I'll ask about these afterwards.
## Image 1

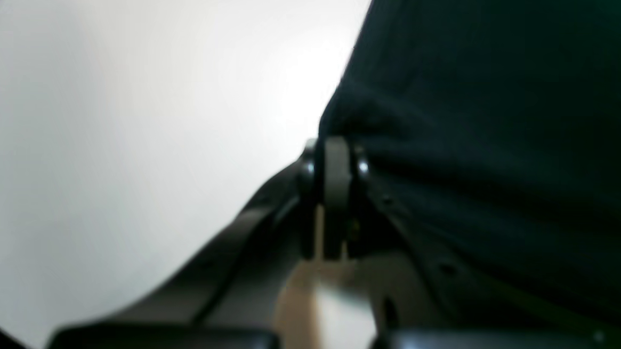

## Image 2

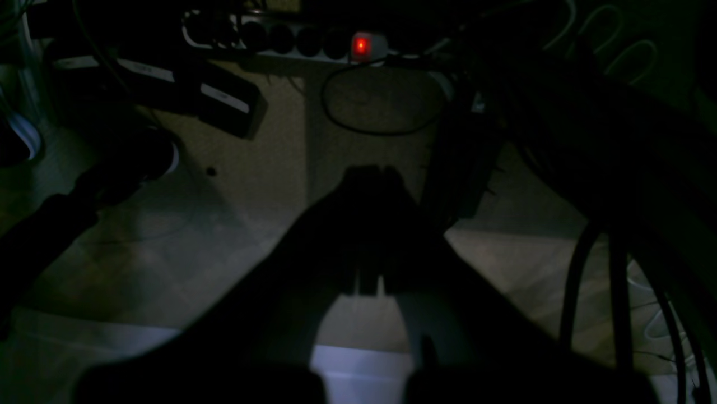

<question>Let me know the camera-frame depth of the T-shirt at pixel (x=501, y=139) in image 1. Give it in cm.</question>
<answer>16.2 cm</answer>
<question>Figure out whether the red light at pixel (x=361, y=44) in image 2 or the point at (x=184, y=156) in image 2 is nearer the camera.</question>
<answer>the red light at pixel (x=361, y=44) in image 2</answer>
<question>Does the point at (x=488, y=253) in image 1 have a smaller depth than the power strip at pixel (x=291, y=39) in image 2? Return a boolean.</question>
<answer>true</answer>
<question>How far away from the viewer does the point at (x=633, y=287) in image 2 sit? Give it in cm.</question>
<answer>88.4 cm</answer>
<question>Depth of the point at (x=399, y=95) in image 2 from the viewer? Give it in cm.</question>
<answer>61.0 cm</answer>
